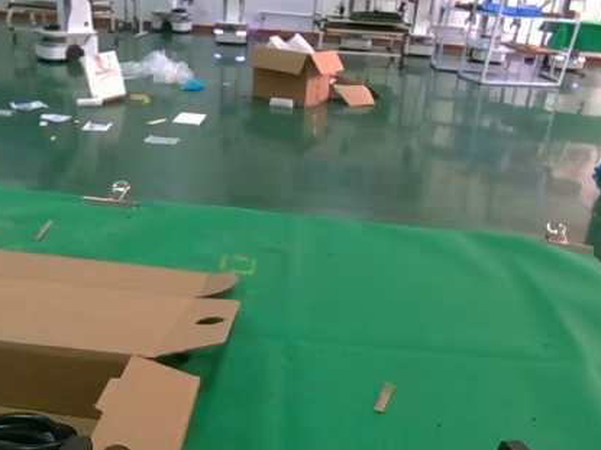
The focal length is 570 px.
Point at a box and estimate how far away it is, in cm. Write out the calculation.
Pixel: (294, 75)
Edges: (254, 73), (329, 79)
Size in pixels = √((329 − 254)² + (79 − 73)²) = 75 px
True size ≈ 55.2 cm
Depth = focal length × true size / size in pixels = 570 × 55.2 / 75 = 419.5 cm
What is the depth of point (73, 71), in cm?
448.2
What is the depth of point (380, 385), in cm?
46.2
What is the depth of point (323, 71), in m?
4.07
